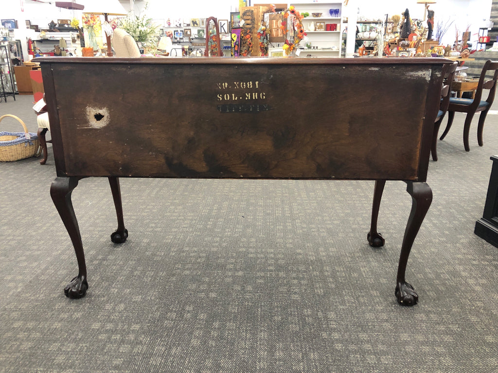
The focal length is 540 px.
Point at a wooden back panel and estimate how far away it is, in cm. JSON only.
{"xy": [243, 117], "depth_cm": 173.0}
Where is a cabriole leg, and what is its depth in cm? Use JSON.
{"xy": [409, 237], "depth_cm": 186.9}
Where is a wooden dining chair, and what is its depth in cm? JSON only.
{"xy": [442, 104], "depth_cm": 338.3}
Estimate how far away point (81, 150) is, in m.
1.778
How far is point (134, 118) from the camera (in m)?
1.743
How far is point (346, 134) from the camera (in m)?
1.737
